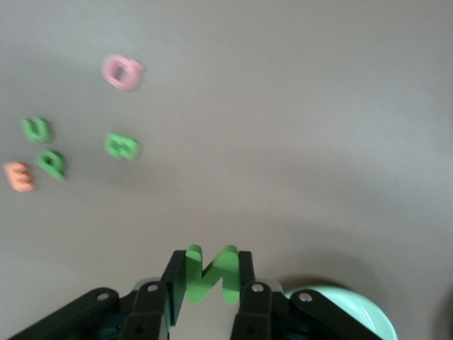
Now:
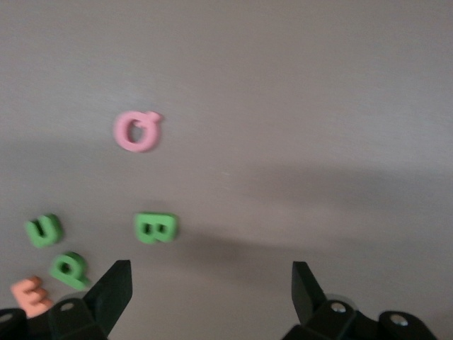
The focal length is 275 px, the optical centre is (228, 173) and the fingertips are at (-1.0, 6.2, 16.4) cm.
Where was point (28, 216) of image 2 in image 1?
[25, 115]
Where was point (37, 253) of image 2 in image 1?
[28, 144]
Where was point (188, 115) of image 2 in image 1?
[161, 70]
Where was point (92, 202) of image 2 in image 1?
[77, 117]
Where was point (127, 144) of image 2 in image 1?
[110, 79]
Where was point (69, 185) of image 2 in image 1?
[61, 100]
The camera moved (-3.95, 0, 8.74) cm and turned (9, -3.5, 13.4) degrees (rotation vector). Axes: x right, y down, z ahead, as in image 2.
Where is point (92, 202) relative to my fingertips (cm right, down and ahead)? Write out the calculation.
Match in image 1: (77, 117)
Lens distortion: small
Corrected for the turn = (77, 117) rotated by (-9, 3.5, -13.4) degrees = (96, 195)
Parallax in y = 195 - 202 = -7 px, too small to triangulate
Depth ~ 23.5 cm
Right of the camera = (x - centre x) * depth / focal length = (92 - 228) * 23.5 / 275 = -11.6 cm
Down from the camera = (y - centre y) * depth / focal length = (202 - 173) * 23.5 / 275 = 2.5 cm
From the fingertips = (right, down, depth) - fingertips = (-11.6, 2.5, 23.5) - (-1.0, 6.2, 16.4) = (-10.6, -3.7, 7.1) cm
If I closed now, would that point be between the fingertips? no
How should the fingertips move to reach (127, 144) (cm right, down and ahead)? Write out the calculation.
Match in image 1: (110, 79)
Lens distortion: small
Corrected for the turn = (110, 79) rotated by (-9, 3.5, -13.4) degrees = (120, 152)
Parallax in y = 152 - 144 = 8 px, too small to triangulate
Depth ~ 22.0 cm
Right of the camera = (x - centre x) * depth / focal length = (127 - 228) * 22.0 / 275 = -8.1 cm
Down from the camera = (y - centre y) * depth / focal length = (144 - 173) * 22.0 / 275 = -2.3 cm
From the fingertips = (right, down, depth) - fingertips = (-8.1, -2.3, 22.0) - (-1.0, 6.2, 16.4) = (-7.1, -8.5, 5.6) cm
If I closed now, would that point be between the fingertips? no
